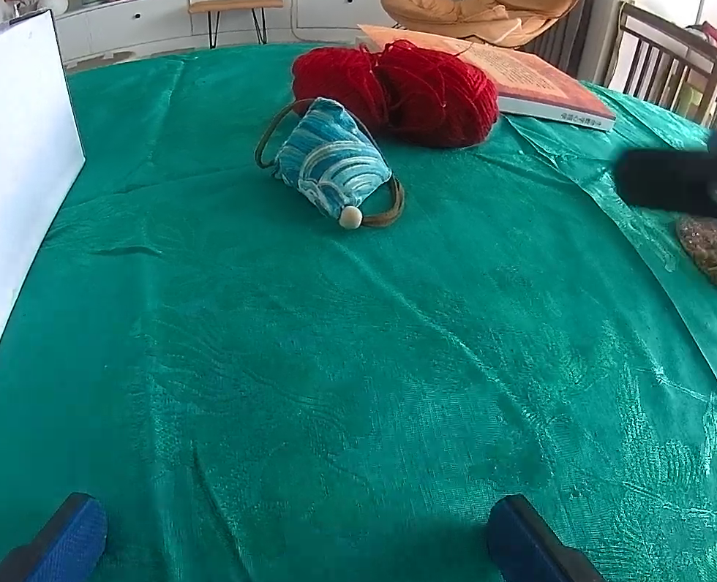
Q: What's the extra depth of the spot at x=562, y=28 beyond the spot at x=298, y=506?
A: Approximately 77.5in.
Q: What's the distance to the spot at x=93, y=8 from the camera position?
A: Approximately 74.5in.
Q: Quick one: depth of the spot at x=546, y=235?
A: Approximately 8.2in.
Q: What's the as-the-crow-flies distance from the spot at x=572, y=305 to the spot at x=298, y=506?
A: Approximately 5.4in.
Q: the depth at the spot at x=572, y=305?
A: Approximately 6.9in.
